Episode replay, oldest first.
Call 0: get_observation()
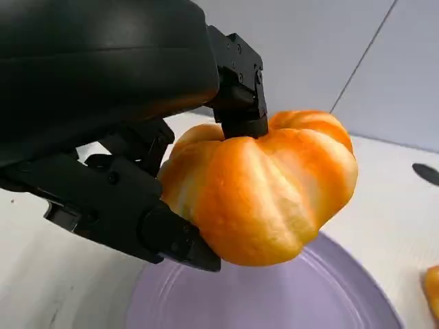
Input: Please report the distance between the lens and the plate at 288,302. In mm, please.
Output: 216 millimeters.
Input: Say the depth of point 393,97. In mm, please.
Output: 430 millimeters.
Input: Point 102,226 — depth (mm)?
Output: 79 millimeters.
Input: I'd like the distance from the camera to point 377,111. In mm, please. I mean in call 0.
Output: 446 millimeters.
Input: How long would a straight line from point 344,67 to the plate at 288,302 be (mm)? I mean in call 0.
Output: 340 millimeters.
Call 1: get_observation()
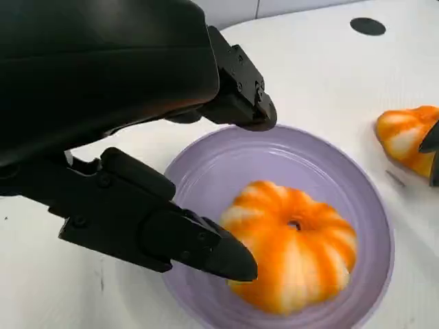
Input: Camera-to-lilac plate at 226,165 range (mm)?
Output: 272 millimeters.
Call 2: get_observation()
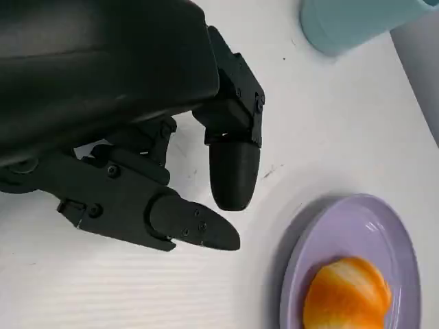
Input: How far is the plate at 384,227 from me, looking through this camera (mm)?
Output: 285 millimeters.
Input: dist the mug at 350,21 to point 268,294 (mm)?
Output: 242 millimeters.
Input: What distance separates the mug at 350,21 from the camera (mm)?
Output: 230 millimeters.
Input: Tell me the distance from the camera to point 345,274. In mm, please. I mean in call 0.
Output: 235 millimeters.
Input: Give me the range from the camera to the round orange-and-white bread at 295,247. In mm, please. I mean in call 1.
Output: 178 millimeters.
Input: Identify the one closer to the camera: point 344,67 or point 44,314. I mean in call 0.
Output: Point 44,314.
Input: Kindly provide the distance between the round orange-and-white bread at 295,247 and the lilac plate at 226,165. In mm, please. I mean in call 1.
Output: 117 millimeters.
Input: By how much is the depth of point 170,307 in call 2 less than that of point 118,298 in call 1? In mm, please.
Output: 31 millimeters.
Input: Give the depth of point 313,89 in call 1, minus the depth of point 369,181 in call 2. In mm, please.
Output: 46 millimeters.
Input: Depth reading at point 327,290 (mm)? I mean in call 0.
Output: 229 millimeters.
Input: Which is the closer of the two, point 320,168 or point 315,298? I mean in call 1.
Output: Point 315,298.
